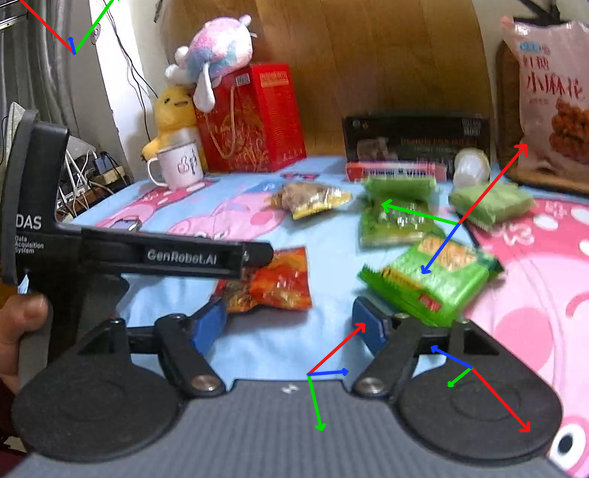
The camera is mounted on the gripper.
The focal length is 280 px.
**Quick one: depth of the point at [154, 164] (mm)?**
That's 512 mm.

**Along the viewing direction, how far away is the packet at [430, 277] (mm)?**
Roughly 147 mm from the viewpoint.

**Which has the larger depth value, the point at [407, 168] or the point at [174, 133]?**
The point at [174, 133] is further.

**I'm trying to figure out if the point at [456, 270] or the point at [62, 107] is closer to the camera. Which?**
It's the point at [456, 270].

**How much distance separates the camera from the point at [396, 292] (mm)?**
It's 152 mm away.

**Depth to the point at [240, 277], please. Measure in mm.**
Somewhere near 134 mm.

